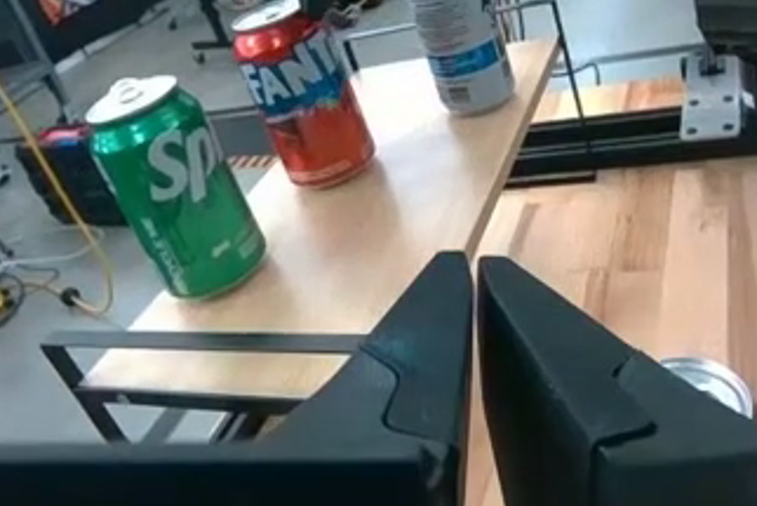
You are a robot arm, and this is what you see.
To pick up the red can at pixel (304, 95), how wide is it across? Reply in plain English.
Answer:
The physical width of the red can at pixel (304, 95) comes out to 62 mm.
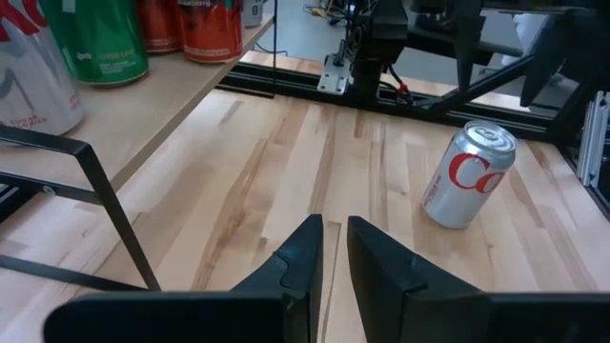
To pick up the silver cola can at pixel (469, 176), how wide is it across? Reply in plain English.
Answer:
The physical width of the silver cola can at pixel (469, 176) comes out to 64 mm.
